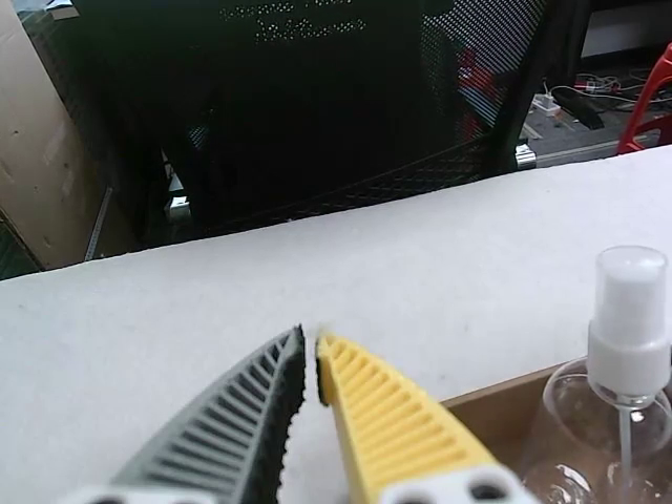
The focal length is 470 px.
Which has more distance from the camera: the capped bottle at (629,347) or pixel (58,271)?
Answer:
pixel (58,271)
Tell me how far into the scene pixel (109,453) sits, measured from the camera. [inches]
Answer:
approx. 11.6 inches
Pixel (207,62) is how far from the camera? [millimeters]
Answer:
approx. 512 millimeters
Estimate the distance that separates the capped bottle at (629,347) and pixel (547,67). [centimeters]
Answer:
approx. 53.0 centimeters
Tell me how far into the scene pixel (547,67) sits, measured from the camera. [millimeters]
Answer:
approx. 584 millimeters
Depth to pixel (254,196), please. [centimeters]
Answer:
approx. 68.5 centimeters
